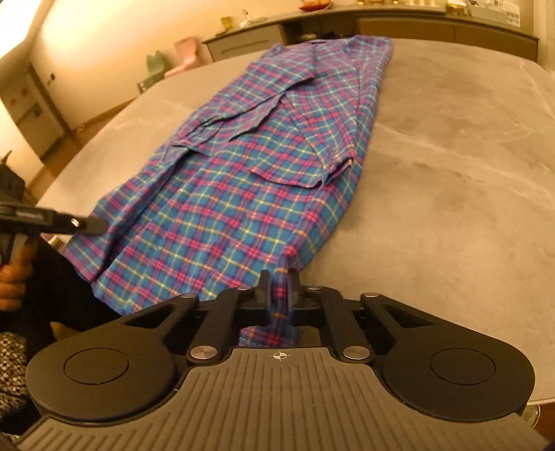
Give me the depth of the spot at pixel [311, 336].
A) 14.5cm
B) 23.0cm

A

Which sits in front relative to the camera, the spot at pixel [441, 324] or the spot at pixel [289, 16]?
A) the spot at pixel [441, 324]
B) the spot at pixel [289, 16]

A

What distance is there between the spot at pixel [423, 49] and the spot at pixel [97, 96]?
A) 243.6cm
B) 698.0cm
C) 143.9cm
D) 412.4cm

D

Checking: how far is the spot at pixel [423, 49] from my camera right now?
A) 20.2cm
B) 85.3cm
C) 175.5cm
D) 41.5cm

D

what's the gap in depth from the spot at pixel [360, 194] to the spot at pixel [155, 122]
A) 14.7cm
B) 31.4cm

B

